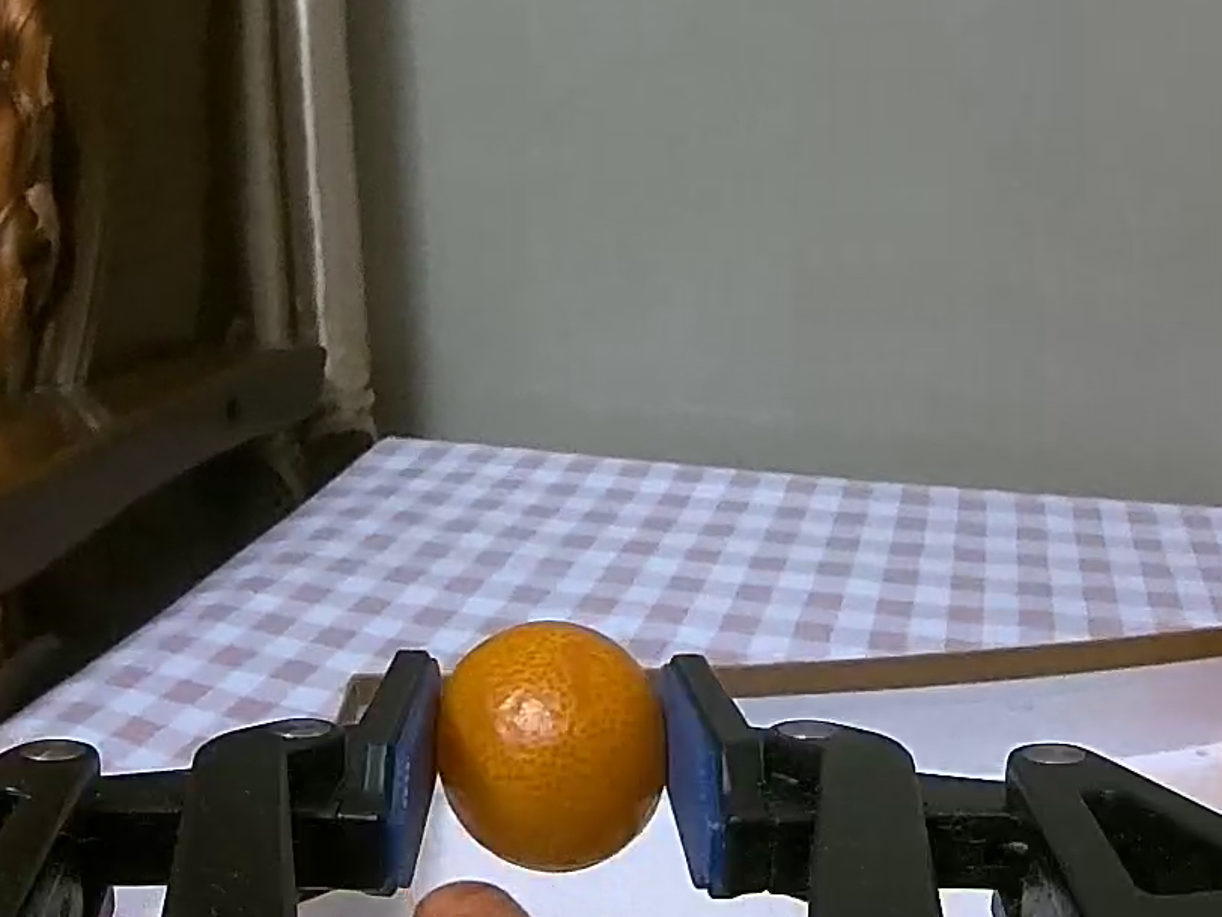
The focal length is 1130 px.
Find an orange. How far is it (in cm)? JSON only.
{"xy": [548, 725], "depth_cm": 13.5}
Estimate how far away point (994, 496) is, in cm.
54.6
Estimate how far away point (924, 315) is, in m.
0.592
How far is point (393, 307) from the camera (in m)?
0.715
